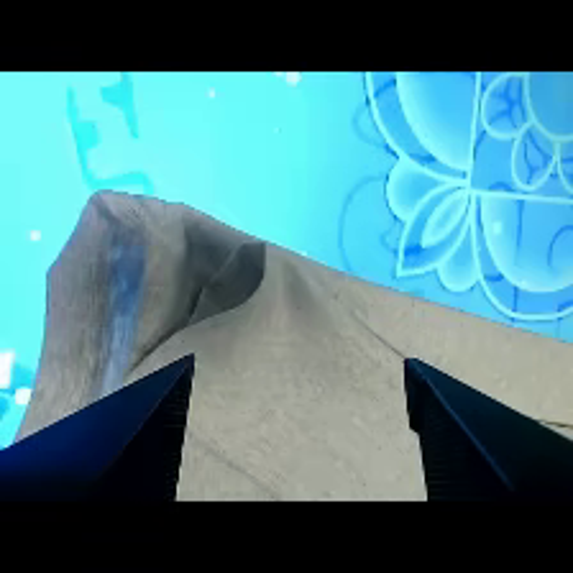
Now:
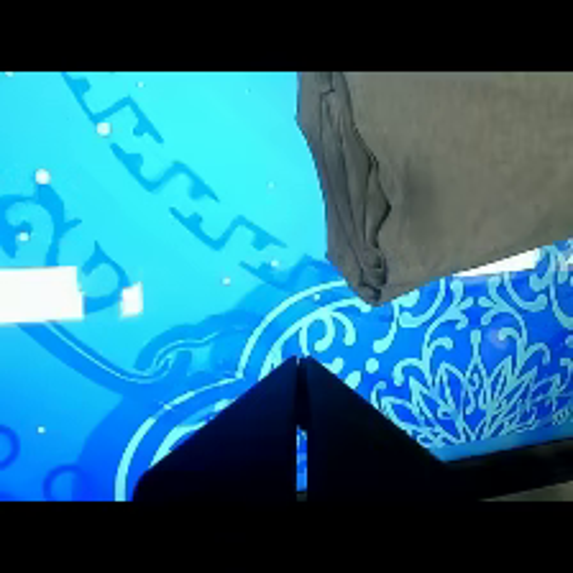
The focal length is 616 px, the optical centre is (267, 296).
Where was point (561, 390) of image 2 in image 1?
out of view
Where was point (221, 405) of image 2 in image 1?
out of view
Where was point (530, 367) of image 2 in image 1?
out of view
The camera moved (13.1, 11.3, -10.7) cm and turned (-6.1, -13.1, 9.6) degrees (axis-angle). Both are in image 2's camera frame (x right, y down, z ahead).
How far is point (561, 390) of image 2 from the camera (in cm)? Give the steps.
Same point in image 1: out of view, so can't triangulate
Depth by eye ≈ 57.8 cm
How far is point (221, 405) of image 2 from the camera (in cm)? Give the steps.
Same point in image 1: out of view, so can't triangulate
Depth by eye ≈ 49.7 cm
